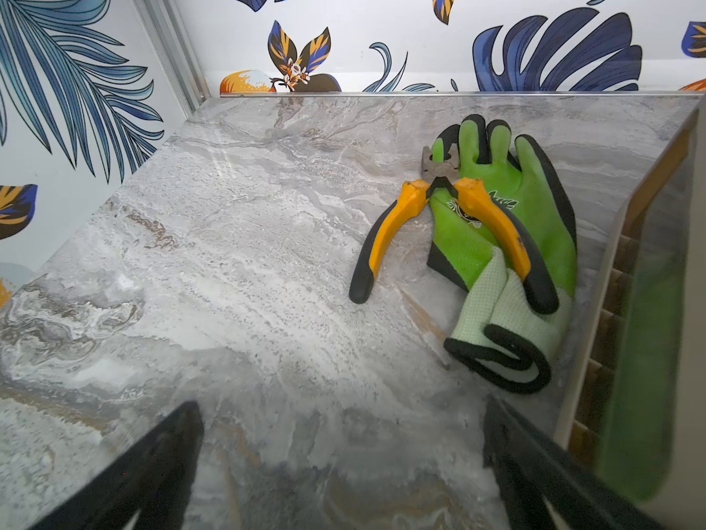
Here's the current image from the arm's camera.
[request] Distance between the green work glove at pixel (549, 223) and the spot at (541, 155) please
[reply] around 0.074 metres
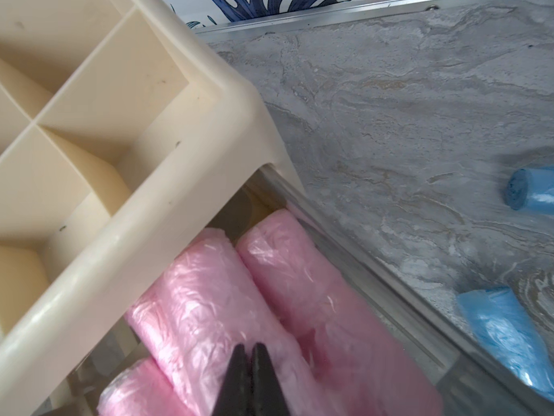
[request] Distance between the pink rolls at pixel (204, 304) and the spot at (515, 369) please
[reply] around 0.255 metres
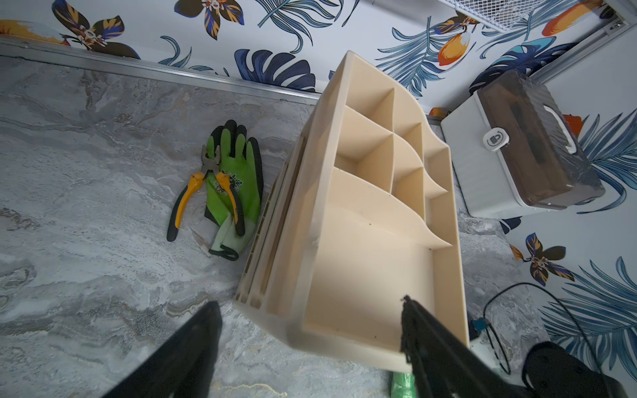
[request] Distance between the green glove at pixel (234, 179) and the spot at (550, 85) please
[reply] around 0.883 metres
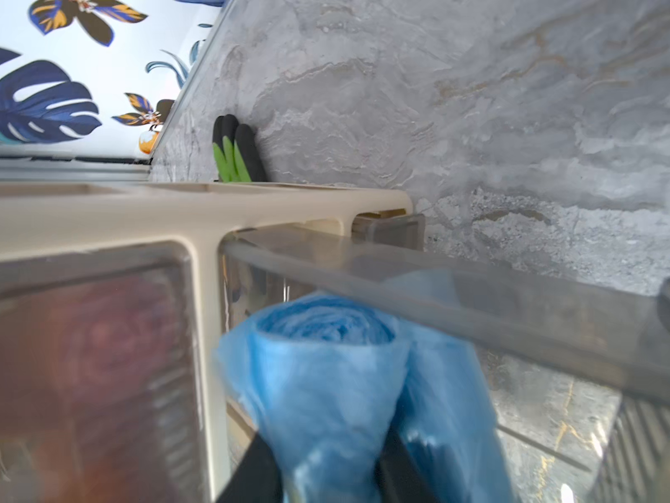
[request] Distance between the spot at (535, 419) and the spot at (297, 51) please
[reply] around 0.323 metres
